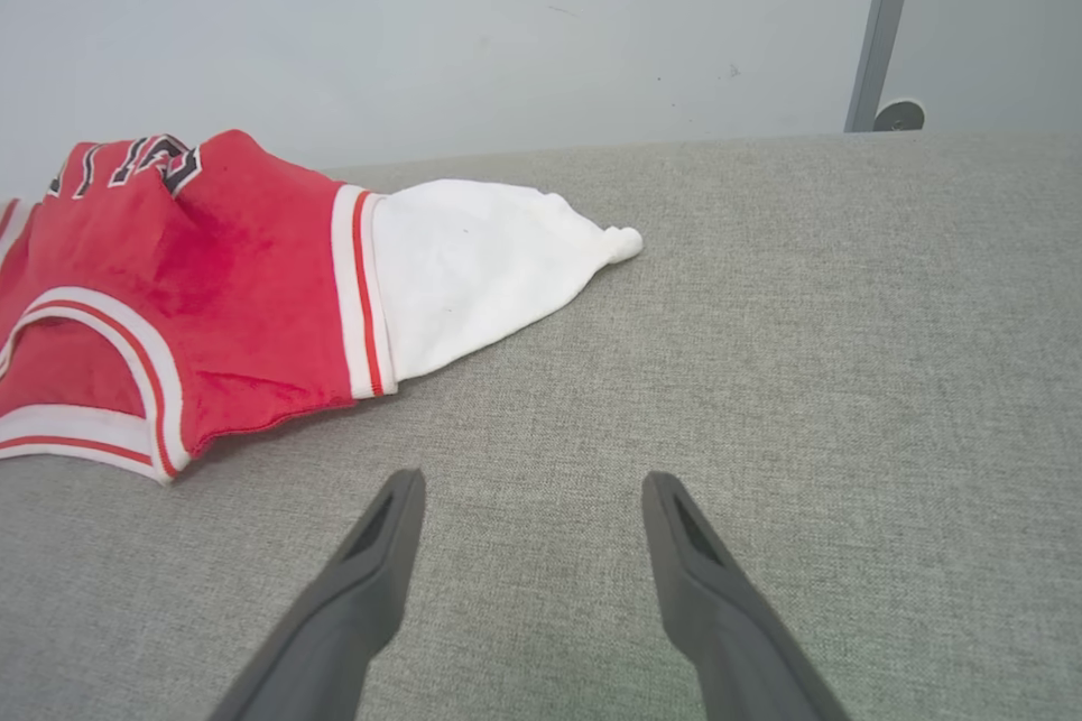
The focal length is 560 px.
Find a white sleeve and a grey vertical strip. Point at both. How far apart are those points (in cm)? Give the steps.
White sleeve: pixel (489, 252), depth ≈ 25.0 cm
Grey vertical strip: pixel (868, 103), depth ≈ 51.2 cm
Difference in the image plane ≈ 39.7 cm
Depth difference = 51.2 − 25.0 = 26.2 cm
Total distance = √(difference in the image plane² + depth difference²) = √(39.7² + 26.2²) = 47.6 cm
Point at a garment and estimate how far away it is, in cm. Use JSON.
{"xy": [215, 294], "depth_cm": 23.9}
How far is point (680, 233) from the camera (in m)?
0.256
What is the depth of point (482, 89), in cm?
53.6
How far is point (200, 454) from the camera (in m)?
0.221
